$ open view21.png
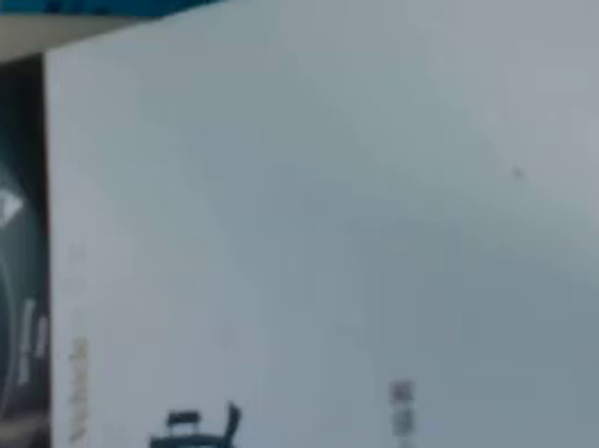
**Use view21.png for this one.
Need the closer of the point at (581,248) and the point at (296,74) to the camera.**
point at (581,248)

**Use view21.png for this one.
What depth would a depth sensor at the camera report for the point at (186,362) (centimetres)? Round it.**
21

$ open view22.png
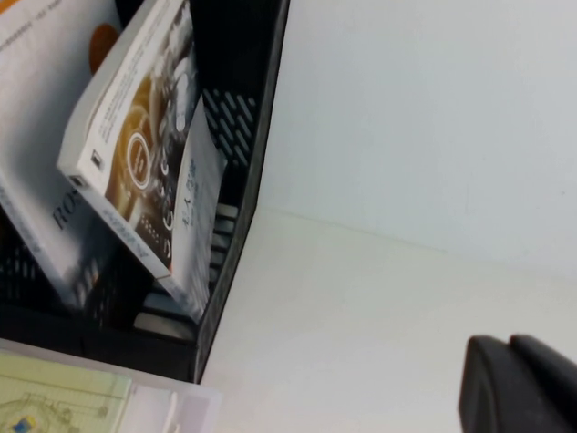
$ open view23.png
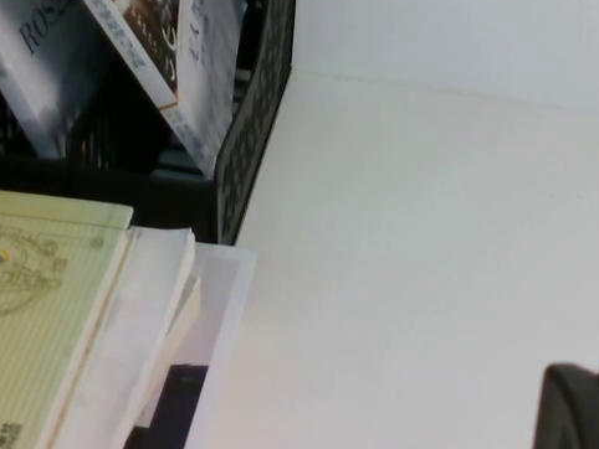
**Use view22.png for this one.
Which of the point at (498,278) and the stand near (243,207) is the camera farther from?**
point at (498,278)

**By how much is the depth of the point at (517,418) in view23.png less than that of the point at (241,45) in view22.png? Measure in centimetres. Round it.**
9

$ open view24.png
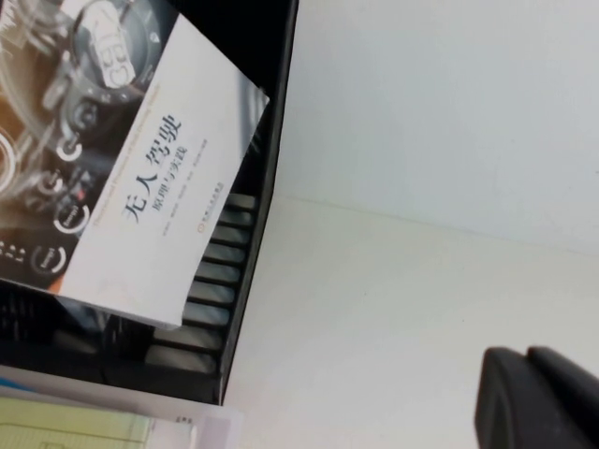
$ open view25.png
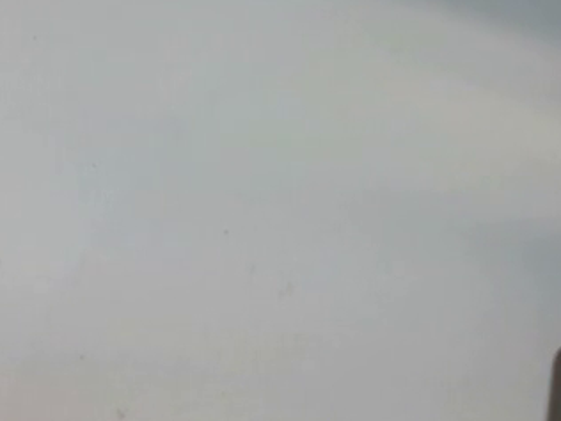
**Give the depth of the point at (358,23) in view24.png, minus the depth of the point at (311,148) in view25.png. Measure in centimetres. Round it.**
8

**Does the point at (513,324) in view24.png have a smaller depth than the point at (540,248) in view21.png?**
No.

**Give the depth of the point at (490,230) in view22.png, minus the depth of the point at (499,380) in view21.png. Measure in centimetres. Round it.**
44

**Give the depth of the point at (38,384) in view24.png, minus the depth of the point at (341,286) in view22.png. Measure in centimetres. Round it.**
-15

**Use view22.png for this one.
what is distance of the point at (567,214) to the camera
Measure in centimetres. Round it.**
59

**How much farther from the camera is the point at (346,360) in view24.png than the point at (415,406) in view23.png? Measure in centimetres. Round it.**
10

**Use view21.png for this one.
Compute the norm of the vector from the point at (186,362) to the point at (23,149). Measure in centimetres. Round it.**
5

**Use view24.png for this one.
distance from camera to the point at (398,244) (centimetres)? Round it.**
61

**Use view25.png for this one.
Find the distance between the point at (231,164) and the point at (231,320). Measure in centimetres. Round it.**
7

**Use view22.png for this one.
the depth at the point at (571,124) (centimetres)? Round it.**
52

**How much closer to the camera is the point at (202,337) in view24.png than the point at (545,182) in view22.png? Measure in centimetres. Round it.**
9

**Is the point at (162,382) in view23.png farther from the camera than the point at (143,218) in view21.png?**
Yes.

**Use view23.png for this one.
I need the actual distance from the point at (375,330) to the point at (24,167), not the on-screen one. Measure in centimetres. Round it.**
22

